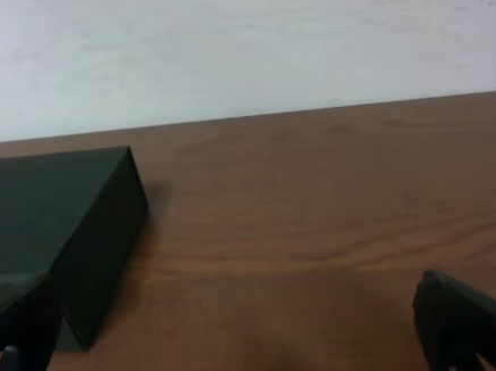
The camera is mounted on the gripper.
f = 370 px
estimated depth of the box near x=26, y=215 = 11.9 inches.
the box side relative to gripper (left/right) = Left.
